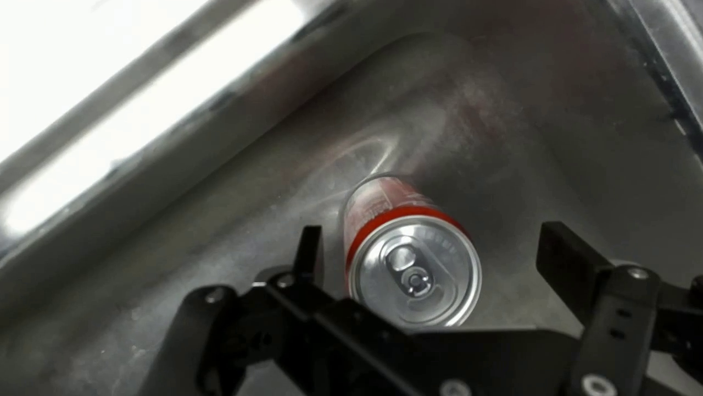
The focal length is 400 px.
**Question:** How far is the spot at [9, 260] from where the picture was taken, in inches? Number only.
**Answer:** 5.4

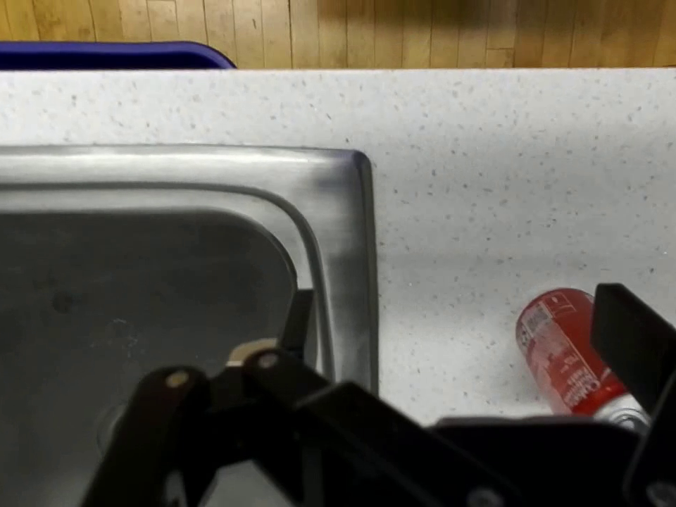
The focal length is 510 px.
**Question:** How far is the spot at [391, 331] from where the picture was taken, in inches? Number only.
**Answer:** 12.9

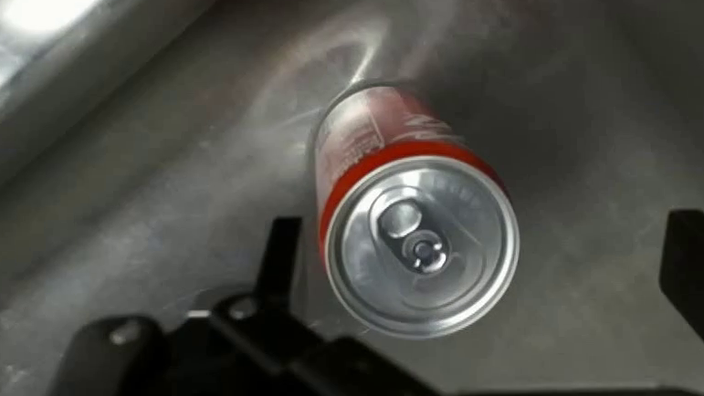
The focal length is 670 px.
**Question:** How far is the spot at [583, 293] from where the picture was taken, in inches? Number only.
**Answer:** 12.3

